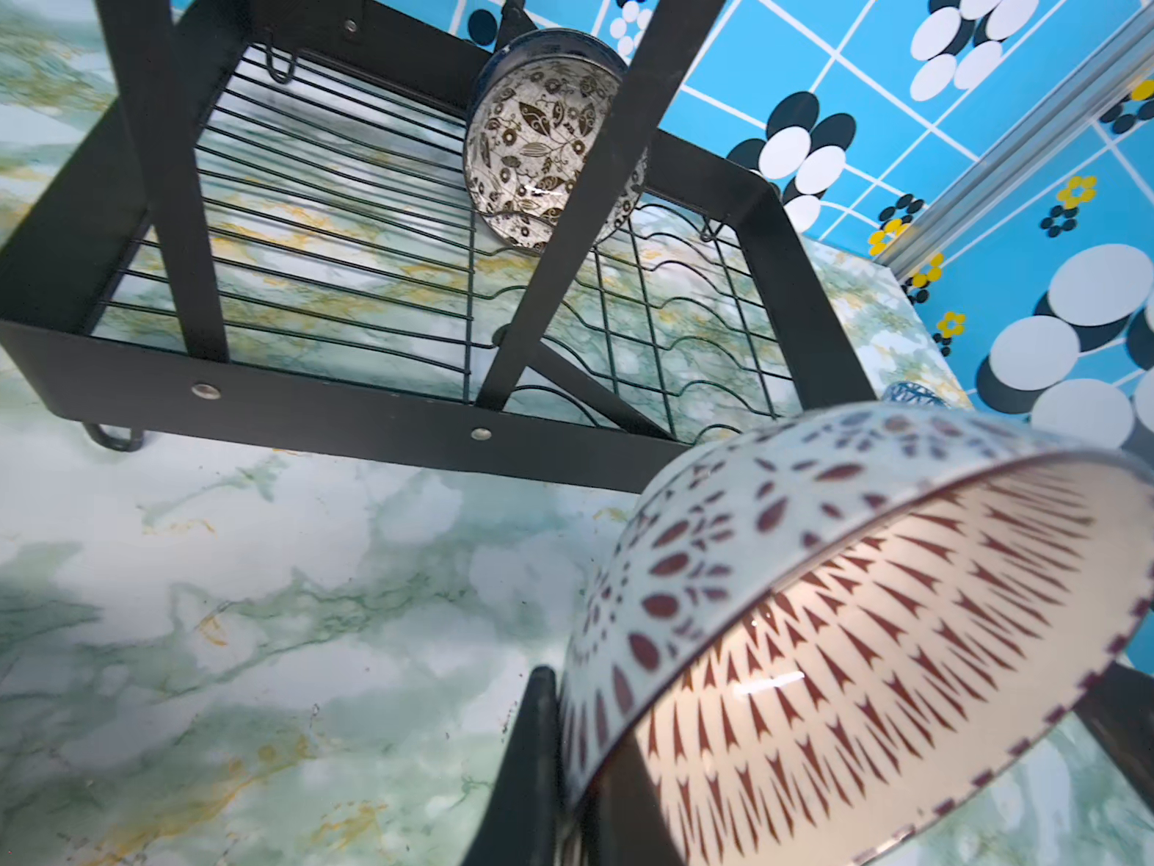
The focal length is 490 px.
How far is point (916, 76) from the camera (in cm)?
49.3
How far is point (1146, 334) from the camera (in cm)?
46.8
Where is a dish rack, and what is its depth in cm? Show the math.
Position in the image: (254, 277)
Edge pixels: (5, 245), (801, 245)
Size in the image = 801 - 5 = 796 px
Real size ≈ 45.2 cm
Depth = focal length * real size / size in the image = 490 * 45.2 / 796 = 27.8 cm
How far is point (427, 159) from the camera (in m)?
0.372
